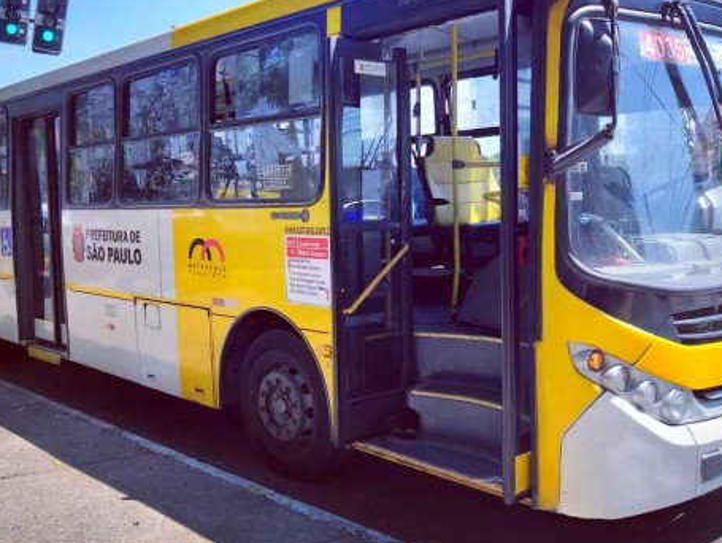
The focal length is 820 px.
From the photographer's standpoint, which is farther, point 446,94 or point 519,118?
point 446,94

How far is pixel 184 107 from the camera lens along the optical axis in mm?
5885

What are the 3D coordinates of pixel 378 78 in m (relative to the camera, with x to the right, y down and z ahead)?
(0.10, -1.15, 4.84)

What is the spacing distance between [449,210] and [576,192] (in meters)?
2.85

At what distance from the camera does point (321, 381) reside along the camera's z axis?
16.1 ft

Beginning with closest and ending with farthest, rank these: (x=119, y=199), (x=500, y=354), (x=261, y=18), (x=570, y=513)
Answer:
(x=570, y=513), (x=500, y=354), (x=261, y=18), (x=119, y=199)

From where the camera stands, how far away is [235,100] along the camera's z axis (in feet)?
17.8

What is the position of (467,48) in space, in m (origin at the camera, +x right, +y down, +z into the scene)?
(0.81, -1.70, 6.15)

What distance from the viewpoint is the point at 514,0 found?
3.77 metres

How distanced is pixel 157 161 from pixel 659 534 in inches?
168

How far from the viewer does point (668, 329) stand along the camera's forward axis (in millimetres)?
3570

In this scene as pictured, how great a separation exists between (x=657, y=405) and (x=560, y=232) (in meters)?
0.86

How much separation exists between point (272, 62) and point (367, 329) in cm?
180

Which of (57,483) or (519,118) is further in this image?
(57,483)

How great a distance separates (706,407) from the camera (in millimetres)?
3718

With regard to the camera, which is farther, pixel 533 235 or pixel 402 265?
pixel 402 265

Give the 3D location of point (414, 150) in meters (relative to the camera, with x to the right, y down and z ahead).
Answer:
(0.44, -0.99, 6.61)

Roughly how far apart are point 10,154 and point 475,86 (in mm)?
4829

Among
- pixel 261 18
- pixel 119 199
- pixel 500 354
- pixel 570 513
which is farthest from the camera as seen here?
pixel 119 199

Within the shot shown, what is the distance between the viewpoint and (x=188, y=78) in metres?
5.84

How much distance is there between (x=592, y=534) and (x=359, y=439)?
1398mm

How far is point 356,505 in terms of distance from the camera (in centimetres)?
494

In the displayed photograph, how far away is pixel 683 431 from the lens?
3.57 metres
